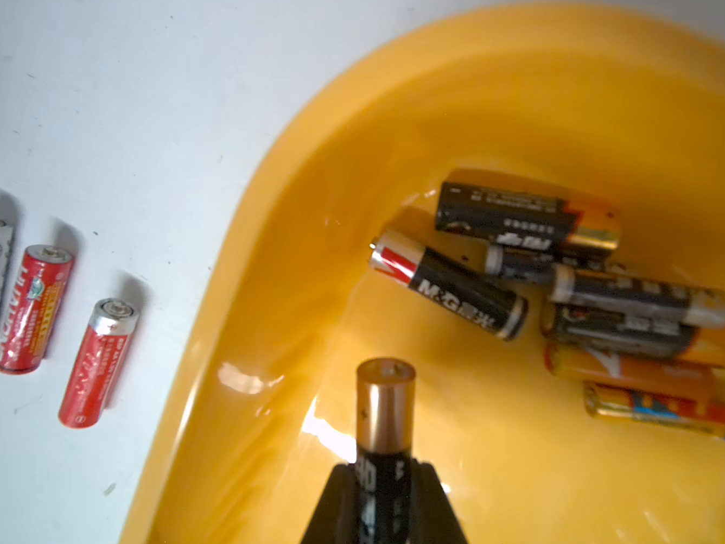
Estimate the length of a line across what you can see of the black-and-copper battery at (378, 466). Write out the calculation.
Physical size ~ 1.3 cm
Edges: (354, 466), (409, 468)
Size in pixels = sqrt((409 - 354)**2 + (468 - 466)**2) = 55 px
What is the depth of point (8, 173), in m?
0.133
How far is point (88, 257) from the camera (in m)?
0.135
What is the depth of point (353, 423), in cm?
13.0
